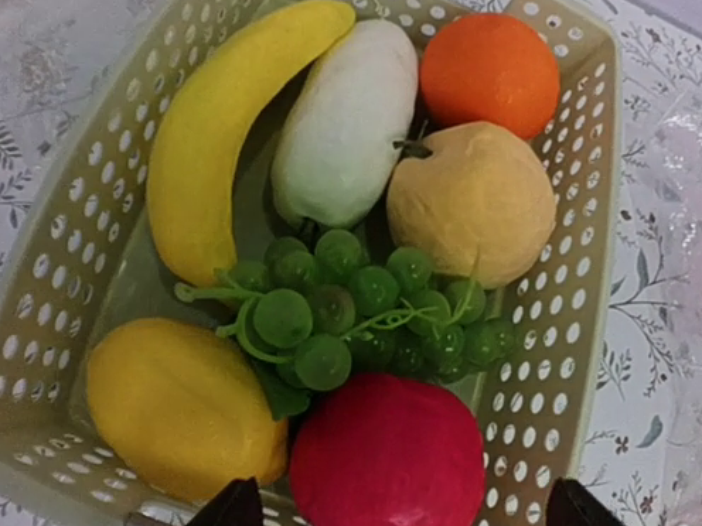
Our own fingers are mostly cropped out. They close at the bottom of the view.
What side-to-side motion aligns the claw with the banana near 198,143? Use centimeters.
7.5 centimeters left to line up with the banana near 198,143.

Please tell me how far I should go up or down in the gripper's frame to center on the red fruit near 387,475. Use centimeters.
In the gripper's own frame, the vertical correction needed to align with the red fruit near 387,475 is 4.1 centimeters down.

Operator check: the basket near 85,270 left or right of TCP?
Hmm, left.

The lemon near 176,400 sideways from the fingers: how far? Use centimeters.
7.6 centimeters left.

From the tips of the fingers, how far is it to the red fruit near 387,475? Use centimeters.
approx 5.9 centimeters

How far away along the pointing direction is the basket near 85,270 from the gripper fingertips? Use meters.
The basket near 85,270 is 0.085 meters ahead.

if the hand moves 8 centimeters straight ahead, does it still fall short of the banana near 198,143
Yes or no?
yes

